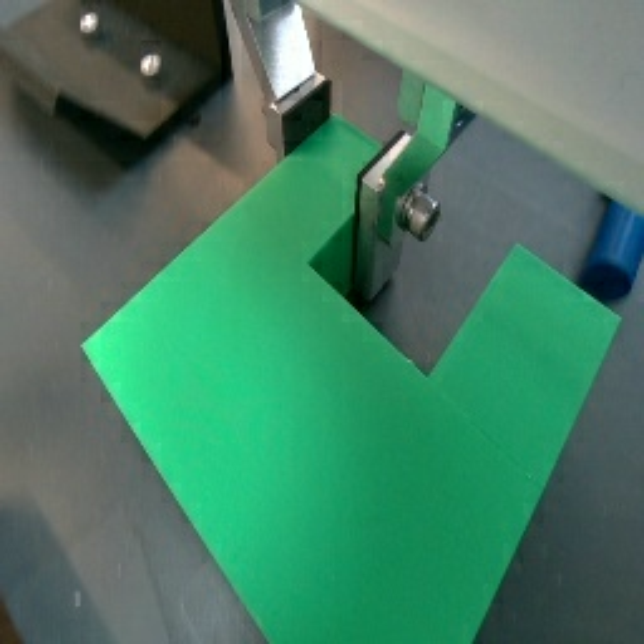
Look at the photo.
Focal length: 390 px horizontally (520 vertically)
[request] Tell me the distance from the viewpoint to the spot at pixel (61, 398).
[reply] around 13.1 centimetres
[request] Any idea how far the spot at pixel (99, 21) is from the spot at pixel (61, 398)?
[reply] around 16.2 centimetres
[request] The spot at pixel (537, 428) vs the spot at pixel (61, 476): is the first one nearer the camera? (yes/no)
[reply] yes
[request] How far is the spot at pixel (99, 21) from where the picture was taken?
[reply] around 20.8 centimetres
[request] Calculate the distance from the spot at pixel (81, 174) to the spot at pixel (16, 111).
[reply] around 5.6 centimetres
